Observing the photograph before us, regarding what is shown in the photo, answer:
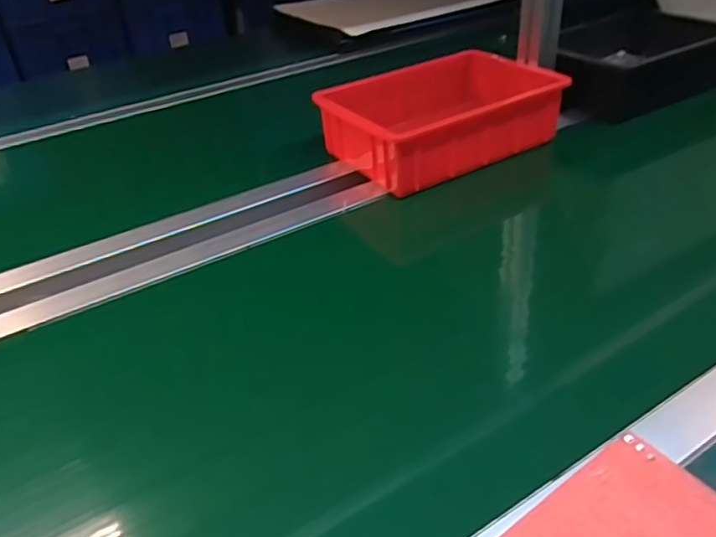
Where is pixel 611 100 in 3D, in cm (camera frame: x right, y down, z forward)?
(38.5, -25.6, 91.6)

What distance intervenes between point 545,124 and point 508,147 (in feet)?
0.231

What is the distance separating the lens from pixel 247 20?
2.626 meters

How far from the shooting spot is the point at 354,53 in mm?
1265

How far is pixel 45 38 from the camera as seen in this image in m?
2.194

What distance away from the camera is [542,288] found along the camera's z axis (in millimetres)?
1563

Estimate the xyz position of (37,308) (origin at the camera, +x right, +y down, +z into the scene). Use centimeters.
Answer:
(-32.1, 4.0, 60.5)

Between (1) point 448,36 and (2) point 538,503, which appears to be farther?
(1) point 448,36

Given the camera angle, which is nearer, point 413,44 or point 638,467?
point 638,467

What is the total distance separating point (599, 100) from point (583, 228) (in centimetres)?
50.9

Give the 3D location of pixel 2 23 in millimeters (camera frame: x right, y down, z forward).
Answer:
(-1241, -858, 2103)

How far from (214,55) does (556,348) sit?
1822mm

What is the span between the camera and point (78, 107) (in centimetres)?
234.7

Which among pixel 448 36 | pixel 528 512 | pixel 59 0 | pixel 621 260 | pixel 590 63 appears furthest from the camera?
pixel 59 0

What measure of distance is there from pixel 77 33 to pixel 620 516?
2.462 m

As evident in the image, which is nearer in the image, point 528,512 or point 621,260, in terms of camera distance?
point 528,512

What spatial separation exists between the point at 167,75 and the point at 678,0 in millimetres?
1885

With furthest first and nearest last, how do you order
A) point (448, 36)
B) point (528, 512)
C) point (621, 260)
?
1. point (621, 260)
2. point (448, 36)
3. point (528, 512)

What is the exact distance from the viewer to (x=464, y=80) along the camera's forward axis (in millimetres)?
985

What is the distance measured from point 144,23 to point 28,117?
57.2 cm

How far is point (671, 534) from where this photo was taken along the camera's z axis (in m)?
0.357

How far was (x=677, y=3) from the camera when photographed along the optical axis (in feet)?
4.261

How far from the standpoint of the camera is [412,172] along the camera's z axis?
737 millimetres
